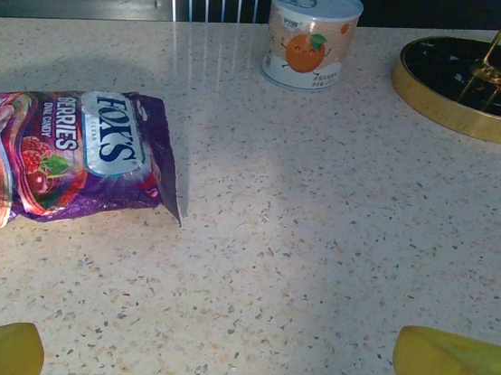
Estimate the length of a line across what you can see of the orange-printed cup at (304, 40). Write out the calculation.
Actual size: about 6.6 cm
Edges: (270, 35), (347, 48)
Apparent size = sqrt((347 - 270)^2 + (48 - 35)^2) = 78 px
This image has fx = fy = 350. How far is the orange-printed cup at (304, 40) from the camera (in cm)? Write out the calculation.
Distance from the camera = focal length * actual size / apparent size = 350 * 6.6 / 78 = 29.6 cm
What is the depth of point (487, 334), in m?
0.174
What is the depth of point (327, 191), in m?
0.234
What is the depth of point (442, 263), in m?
0.200
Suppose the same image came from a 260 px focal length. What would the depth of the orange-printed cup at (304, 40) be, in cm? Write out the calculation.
Distance from the camera = focal length * actual size / apparent size = 260 * 6.6 / 78 = 22.0 cm
